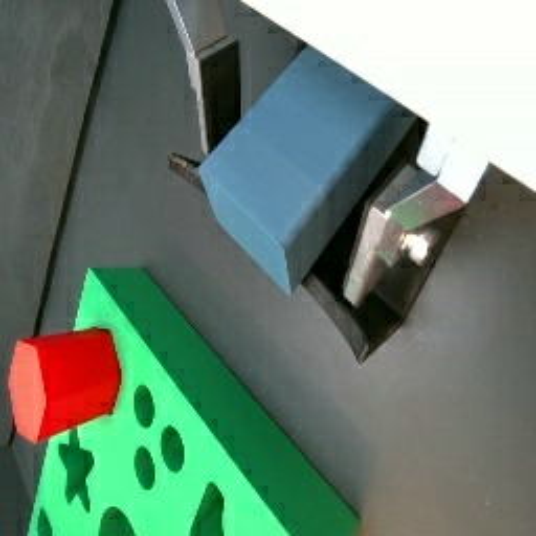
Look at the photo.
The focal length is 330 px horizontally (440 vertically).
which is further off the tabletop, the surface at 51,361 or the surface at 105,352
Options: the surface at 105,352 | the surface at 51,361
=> the surface at 51,361
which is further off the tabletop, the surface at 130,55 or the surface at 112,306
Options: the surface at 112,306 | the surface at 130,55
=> the surface at 112,306
